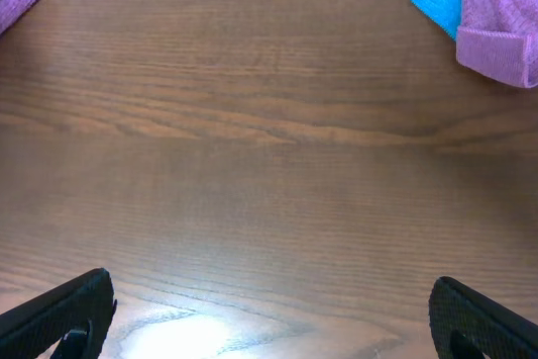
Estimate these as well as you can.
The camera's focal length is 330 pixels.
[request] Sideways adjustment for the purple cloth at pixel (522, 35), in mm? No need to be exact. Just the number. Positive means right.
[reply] 232
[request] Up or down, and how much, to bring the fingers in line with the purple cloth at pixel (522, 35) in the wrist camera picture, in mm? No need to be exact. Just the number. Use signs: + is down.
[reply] -67
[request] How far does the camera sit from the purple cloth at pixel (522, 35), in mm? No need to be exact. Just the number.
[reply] 300
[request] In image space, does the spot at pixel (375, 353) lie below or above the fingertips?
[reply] below
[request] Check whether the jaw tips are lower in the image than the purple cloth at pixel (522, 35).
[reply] yes
